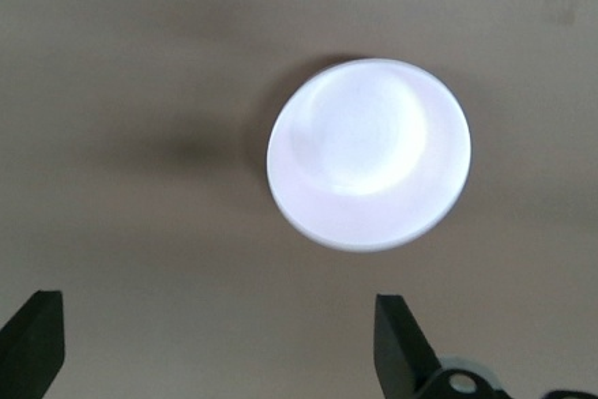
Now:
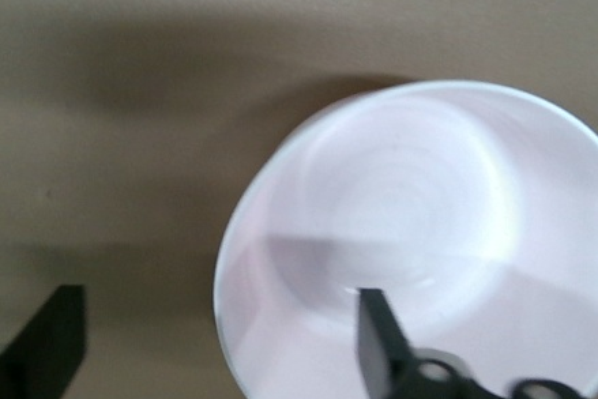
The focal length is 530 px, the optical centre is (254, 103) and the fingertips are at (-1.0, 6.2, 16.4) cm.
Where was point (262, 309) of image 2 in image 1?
[288, 171]
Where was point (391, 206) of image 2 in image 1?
[356, 123]
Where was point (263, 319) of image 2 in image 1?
[288, 176]
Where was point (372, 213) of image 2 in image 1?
[347, 122]
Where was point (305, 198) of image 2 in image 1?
[311, 116]
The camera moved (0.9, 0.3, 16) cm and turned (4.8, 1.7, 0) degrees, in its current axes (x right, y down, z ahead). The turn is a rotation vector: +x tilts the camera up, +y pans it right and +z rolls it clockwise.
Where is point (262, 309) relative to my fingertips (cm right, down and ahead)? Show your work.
In image 1: (288, 171)
Lens distortion: small
With the camera's turn undone = (288, 171) rotated by (-4.8, -1.7, 0) degrees = (273, 217)
Shift in y = 217 - 309 = -92 px
Pixels from centre = 217 - 103 = 114 px
Depth = (focal length * move down - pixels from centre * move ahead) / shift = (530 * 0.3 - 114 * 16) / (-92) = (159 - 1824) / (-92) = -1665 / (-92) = 18.1 cm
Right of the camera = (x - centre x) * depth / focal length = (262 - 254) * 18.1 / 530 = 0.3 cm
Down from the camera = (y - centre y) * depth / focal length = (309 - 103) * 18.1 / 530 = 7.0 cm
From the fingertips = (right, down, depth) - fingertips = (0.3, 7.0, 18.1) - (-1.0, 6.2, 16.4) = (1.3, 0.8, 1.7) cm
Between the fingers? maybe
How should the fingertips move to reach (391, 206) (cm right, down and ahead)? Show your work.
In image 1: (356, 123)
Lens distortion: small
With the camera's turn undone = (356, 123) rotated by (-4.8, -1.7, 0) degrees = (340, 167)
Shift in x = 340 - 391 = -51 px
Pixels from centre = 340 - 254 = 86 px
Depth = (focal length * move right - pixels from centre * move ahead) / shift = (530 * 0.9 - 86 * 16) / (-51) = (477 - 1376) / (-51) = -899 / (-51) = 17.6 cm
Right of the camera = (x - centre x) * depth / focal length = (391 - 254) * 17.6 / 530 = 4.5 cm
Down from the camera = (y - centre y) * depth / focal length = (206 - 103) * 17.6 / 530 = 3.4 cm
From the fingertips = (right, down, depth) - fingertips = (4.5, 3.4, 17.6) - (-1.0, 6.2, 16.4) = (5.5, -2.8, 1.2) cm
Between the fingers? no
